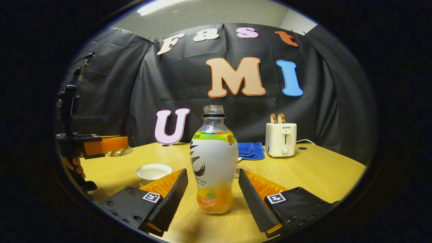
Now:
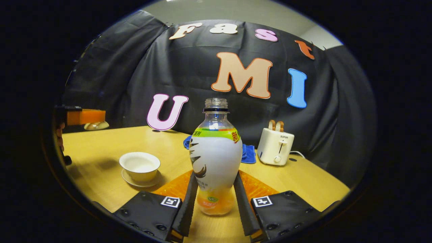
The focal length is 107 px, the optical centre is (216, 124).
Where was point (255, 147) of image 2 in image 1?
[263, 143]
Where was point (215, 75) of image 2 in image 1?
[209, 82]
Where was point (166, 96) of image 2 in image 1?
[169, 111]
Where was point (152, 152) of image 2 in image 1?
[164, 163]
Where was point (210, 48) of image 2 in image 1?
[198, 57]
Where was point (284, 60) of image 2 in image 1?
[270, 54]
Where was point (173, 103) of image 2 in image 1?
[177, 117]
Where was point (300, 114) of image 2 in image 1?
[300, 102]
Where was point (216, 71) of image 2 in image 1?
[209, 78]
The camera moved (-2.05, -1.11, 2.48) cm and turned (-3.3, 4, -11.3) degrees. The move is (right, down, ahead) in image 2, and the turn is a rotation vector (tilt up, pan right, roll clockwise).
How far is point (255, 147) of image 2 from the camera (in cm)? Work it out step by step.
Same point in image 1: (263, 143)
Lens distortion: too large to triangulate
Depth by eye ≈ 64.3 cm
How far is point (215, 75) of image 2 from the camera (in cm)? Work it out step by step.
Same point in image 1: (209, 82)
Lens distortion: too large to triangulate
Depth by eye ≈ 62.7 cm
